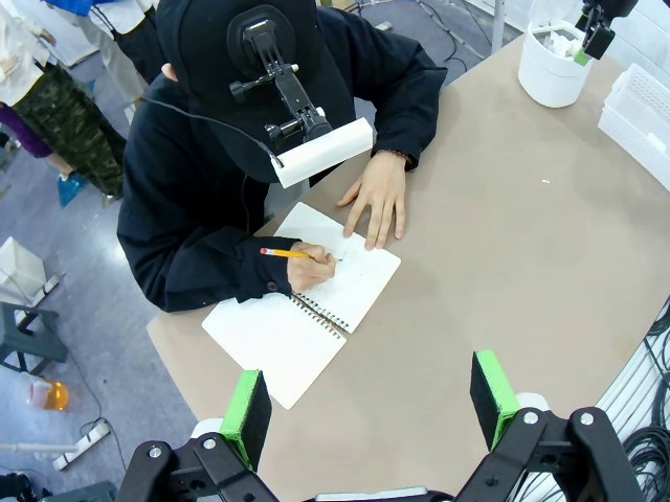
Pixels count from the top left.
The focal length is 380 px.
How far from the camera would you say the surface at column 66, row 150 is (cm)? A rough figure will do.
144 centimetres
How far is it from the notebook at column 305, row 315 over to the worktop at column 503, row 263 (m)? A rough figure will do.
0.32 metres
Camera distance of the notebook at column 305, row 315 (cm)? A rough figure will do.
58 centimetres
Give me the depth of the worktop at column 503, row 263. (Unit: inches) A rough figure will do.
22 inches
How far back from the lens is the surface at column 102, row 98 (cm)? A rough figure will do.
228 centimetres
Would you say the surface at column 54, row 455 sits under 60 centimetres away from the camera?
No
